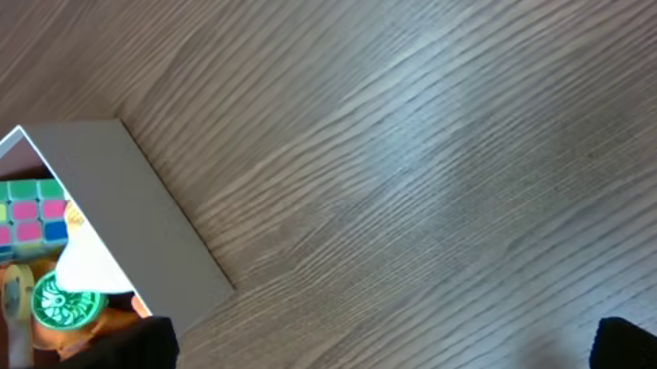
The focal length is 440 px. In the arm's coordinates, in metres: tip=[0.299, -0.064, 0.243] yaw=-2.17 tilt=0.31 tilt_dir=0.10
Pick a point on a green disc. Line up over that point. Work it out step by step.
Green disc: pixel (64, 304)
Going straight down, the gripper lands at: (446, 166)
Offset right in the picture ≈ -0.307 m
Offset up in the picture ≈ -0.119 m
Picture right, in the arm's axes = (cos(yaw), sin(yaw)) = (cos(-2.17), sin(-2.17)) = (-0.564, -0.826)
Picture up, in the arm's axes = (-sin(yaw), cos(yaw)) = (0.826, -0.564)
Move = offset right × picture right + offset up × picture up = -0.307 × (-0.564, -0.826) + (-0.119) × (0.826, -0.564) = (0.075, 0.321) m
Goal = tip + move = (0.299, -0.064) + (0.075, 0.321) = (0.374, 0.257) m
Distance to move = √(0.075² + 0.321²) = 0.330 m
Lined up already (within 0.02 m)? 0.330 ≥ 0.02, so no
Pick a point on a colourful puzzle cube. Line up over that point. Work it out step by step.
Colourful puzzle cube: pixel (23, 216)
Going straight down, the gripper lands at: (446, 166)
Offset right in the picture ≈ -0.338 m
Offset up in the picture ≈ -0.046 m
Picture right, in the arm's axes = (cos(yaw), sin(yaw)) = (cos(-2.17), sin(-2.17)) = (-0.564, -0.826)
Picture up, in the arm's axes = (-sin(yaw), cos(yaw)) = (0.826, -0.564)
Move = offset right × picture right + offset up × picture up = -0.338 × (-0.564, -0.826) + (-0.046) × (0.826, -0.564) = (0.153, 0.305) m
Goal = tip + move = (0.299, -0.064) + (0.153, 0.305) = (0.452, 0.241) m
Distance to move = √(0.153² + 0.305²) = 0.341 m
Lined up already (within 0.02 m)? 0.341 ≥ 0.02, so no
